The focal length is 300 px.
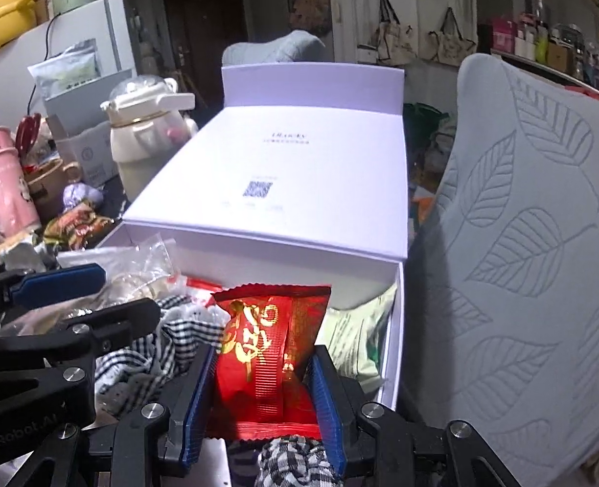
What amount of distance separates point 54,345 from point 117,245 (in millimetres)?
168

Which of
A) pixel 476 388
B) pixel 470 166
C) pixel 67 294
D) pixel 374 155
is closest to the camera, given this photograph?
pixel 67 294

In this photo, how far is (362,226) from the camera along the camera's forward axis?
19.4 centimetres

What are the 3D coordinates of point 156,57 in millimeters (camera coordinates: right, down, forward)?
(-734, -1047, 1287)

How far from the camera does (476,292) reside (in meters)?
0.32

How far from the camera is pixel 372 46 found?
149.9cm

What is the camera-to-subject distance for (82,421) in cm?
6.0

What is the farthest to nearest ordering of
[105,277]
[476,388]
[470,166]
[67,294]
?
[470,166], [476,388], [105,277], [67,294]

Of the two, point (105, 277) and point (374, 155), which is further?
point (374, 155)

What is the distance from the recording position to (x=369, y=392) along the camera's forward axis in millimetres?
135

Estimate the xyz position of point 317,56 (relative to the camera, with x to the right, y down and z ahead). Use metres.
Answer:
(0.030, -0.243, 0.337)

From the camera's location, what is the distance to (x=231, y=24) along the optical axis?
2.83m

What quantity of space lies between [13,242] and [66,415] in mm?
305

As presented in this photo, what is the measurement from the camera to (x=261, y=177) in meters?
0.24

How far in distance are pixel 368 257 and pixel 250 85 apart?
278 mm

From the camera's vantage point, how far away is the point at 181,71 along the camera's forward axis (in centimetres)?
296.9

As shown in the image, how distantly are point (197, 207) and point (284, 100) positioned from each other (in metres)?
0.20

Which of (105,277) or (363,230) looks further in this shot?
(363,230)

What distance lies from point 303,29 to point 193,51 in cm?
189.7

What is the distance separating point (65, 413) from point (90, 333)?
0.04 m

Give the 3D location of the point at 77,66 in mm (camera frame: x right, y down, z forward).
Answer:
(-428, -380, 408)

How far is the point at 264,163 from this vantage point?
0.25 metres

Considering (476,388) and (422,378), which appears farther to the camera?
(422,378)
